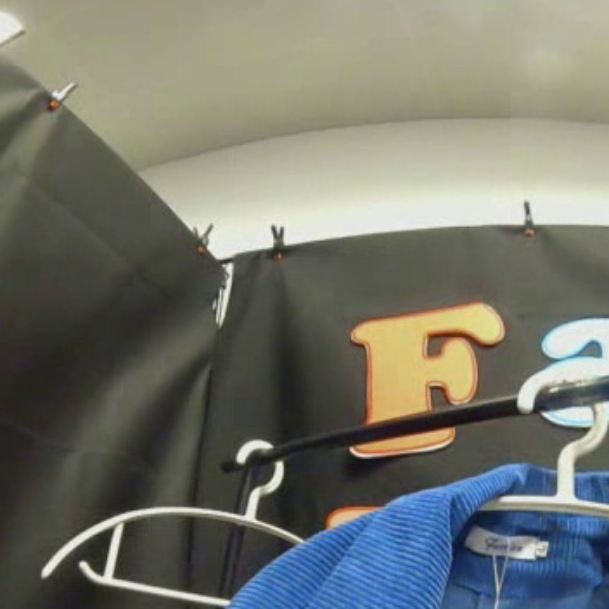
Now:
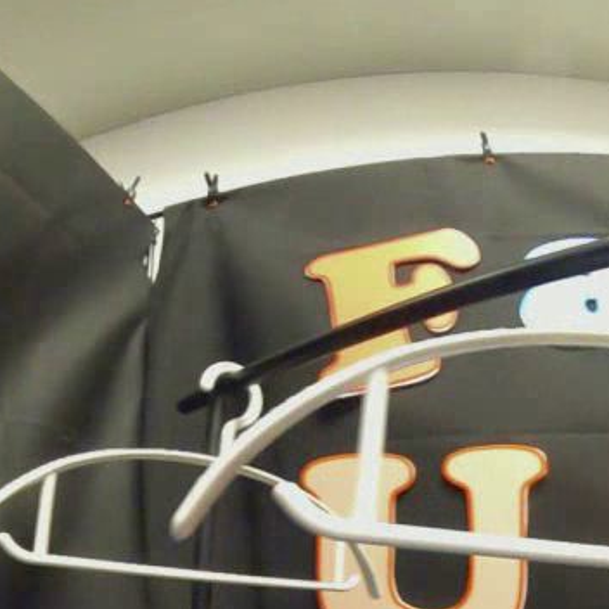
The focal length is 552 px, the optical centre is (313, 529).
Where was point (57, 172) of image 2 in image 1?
[136, 225]
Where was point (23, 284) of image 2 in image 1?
[104, 333]
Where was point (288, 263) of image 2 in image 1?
[337, 323]
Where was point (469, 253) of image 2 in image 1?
[495, 330]
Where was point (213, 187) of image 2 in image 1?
[278, 240]
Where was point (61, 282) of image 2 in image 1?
[137, 330]
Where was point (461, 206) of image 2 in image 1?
[497, 279]
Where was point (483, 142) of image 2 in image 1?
[526, 212]
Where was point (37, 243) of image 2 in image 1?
[118, 294]
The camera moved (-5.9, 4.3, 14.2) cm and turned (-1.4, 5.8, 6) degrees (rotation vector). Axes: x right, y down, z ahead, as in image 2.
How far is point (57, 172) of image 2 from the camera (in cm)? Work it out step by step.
In image 1: (136, 225)
Lens distortion: too large to triangulate
Depth ≈ 65.8 cm
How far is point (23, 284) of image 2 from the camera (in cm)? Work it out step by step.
In image 1: (104, 333)
Lens distortion: too large to triangulate
Depth ≈ 62.3 cm
